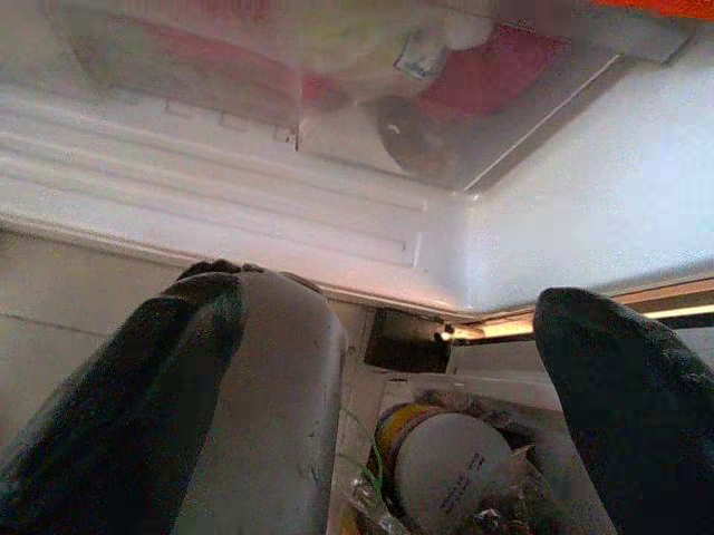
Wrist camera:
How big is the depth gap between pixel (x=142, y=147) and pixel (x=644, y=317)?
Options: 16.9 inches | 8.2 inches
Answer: 8.2 inches
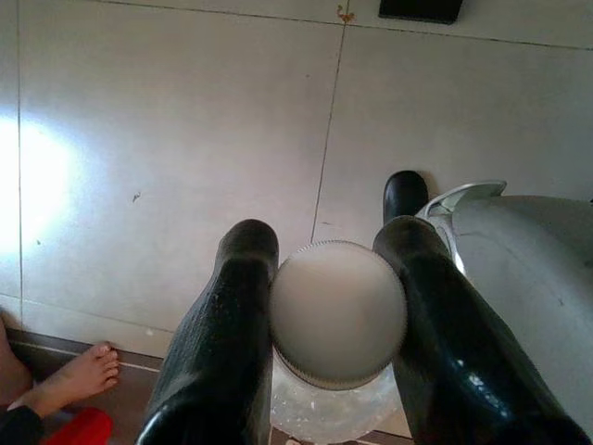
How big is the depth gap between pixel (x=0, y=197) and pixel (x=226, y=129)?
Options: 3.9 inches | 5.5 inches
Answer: 3.9 inches
